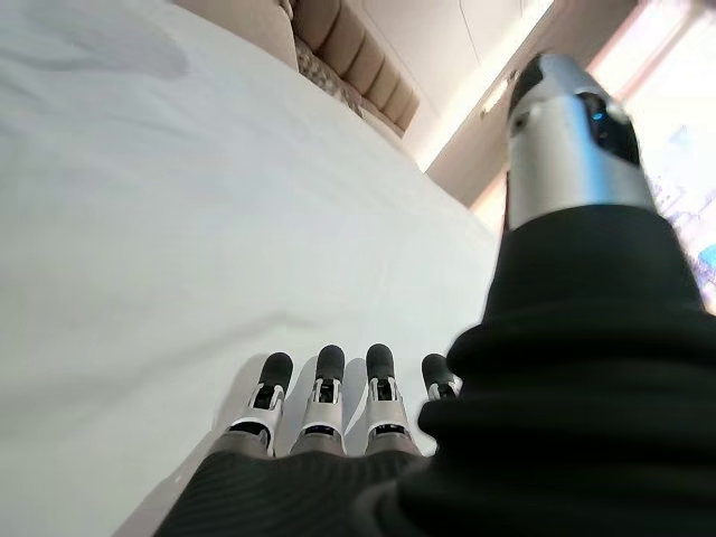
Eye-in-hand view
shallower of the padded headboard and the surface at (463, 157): The padded headboard.
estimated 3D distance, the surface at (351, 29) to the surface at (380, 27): 0.35 m.
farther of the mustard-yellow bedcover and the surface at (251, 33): No mustard-yellow bedcover in view.
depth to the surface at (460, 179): 3.09 m.
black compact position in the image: No black compact in this image.
